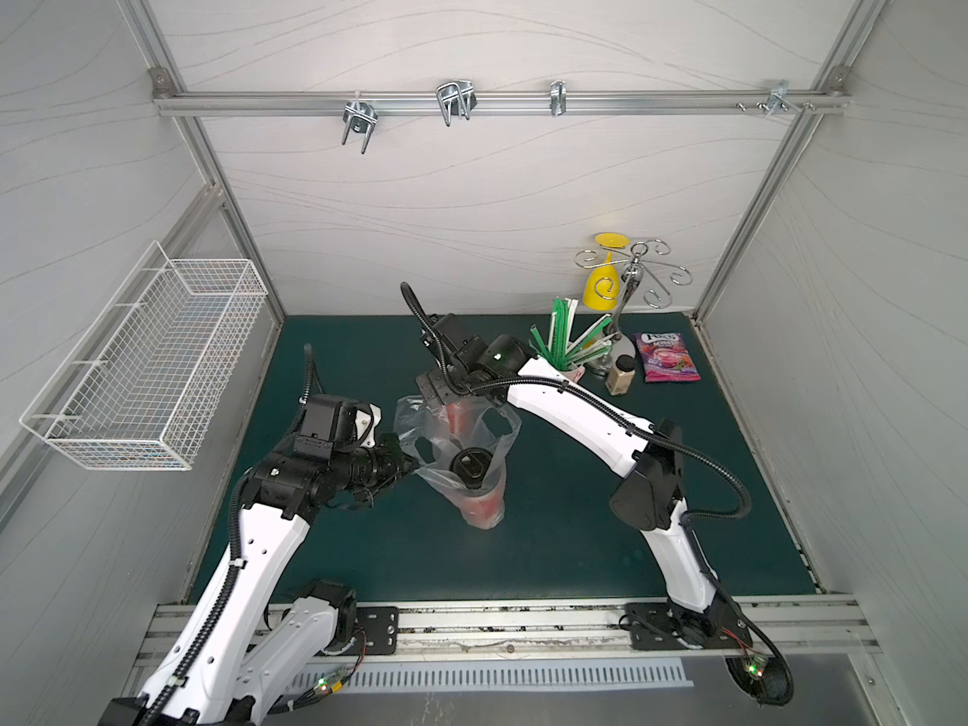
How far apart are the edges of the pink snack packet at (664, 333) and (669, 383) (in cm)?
13.9
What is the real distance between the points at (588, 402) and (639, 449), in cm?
8.0
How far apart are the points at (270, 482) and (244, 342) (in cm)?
35.0
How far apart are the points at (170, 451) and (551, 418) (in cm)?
48.7
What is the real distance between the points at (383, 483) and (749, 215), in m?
1.000
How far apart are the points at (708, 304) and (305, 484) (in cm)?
115.1
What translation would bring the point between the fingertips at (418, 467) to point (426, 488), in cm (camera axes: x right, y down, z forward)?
1.5, 3.0, -1.5
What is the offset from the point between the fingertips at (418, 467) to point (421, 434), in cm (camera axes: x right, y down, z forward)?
-0.2, -4.5, 5.2
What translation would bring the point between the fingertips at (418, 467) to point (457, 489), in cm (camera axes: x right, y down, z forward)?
6.3, 3.5, -0.4
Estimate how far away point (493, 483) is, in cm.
74.6
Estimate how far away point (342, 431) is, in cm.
56.9
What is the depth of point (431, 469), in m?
0.713
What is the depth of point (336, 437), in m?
0.564
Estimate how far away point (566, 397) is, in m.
0.559
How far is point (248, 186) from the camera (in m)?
0.975
